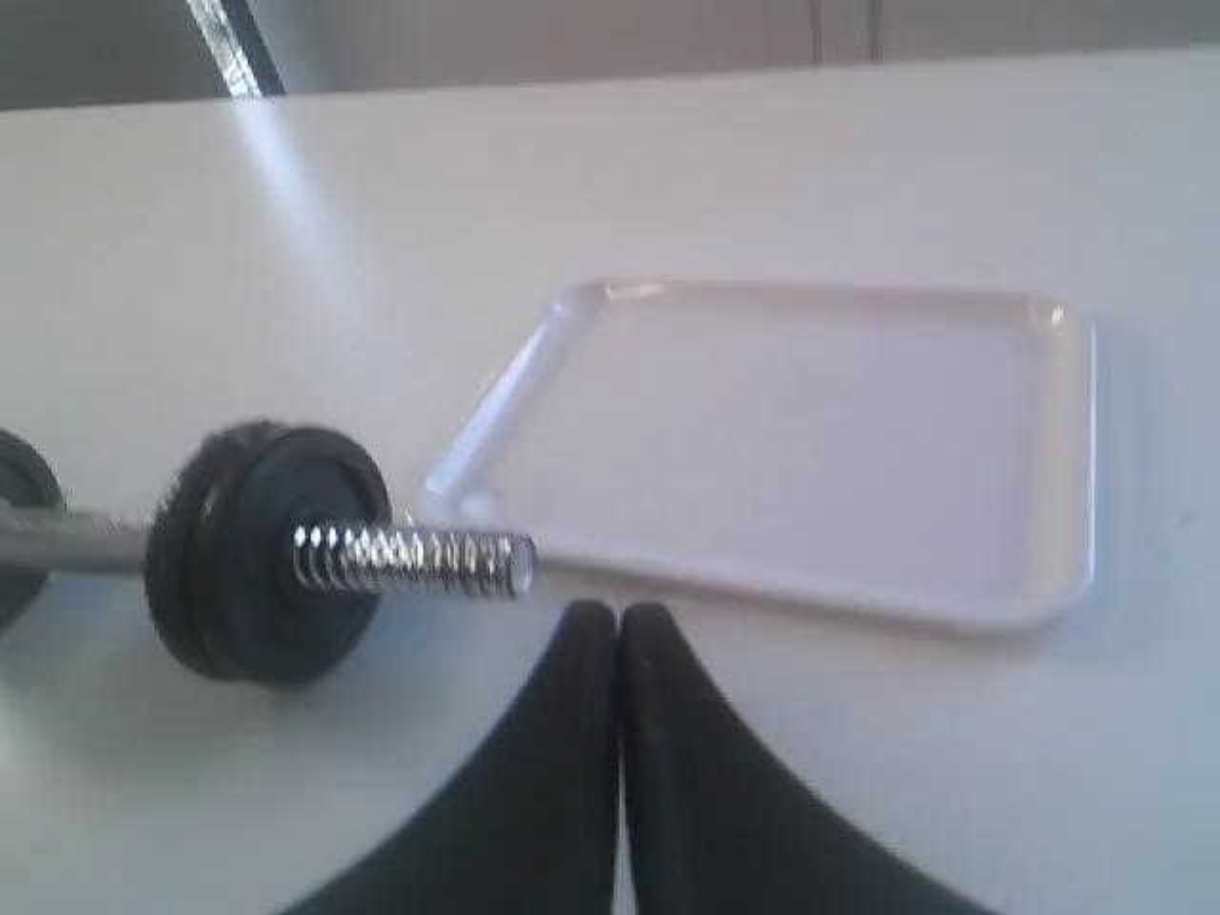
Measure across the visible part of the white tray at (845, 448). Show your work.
True span ≈ 27.9 cm
Edges: (452, 443), (1092, 463)
Span in pixels = √((1092 − 452)² + (463 − 443)²) = 640 px
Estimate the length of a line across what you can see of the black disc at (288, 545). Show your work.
True span ≈ 8.4 cm
Edges: (268, 682), (307, 428)
Span in pixels = √((307 − 268)² + (682 − 428)²) = 257 px
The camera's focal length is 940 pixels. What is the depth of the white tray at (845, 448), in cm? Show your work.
Depth = focal length × true span ÷ span in pixels = 940 × 27.9 ÷ 640 = 41.0 cm
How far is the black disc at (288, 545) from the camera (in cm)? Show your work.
Depth = focal length × true span ÷ span in pixels = 940 × 8.4 ÷ 257 = 30.7 cm
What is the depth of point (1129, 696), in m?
0.30
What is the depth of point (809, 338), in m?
0.48
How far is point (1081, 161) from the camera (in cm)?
58.5
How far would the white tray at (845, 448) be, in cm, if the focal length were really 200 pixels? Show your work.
Depth = focal length × true span ÷ span in pixels = 200 × 27.9 ÷ 640 = 8.7 cm
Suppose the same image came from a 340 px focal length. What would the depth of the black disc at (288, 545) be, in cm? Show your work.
Depth = focal length × true span ÷ span in pixels = 340 × 8.4 ÷ 257 = 11.1 cm
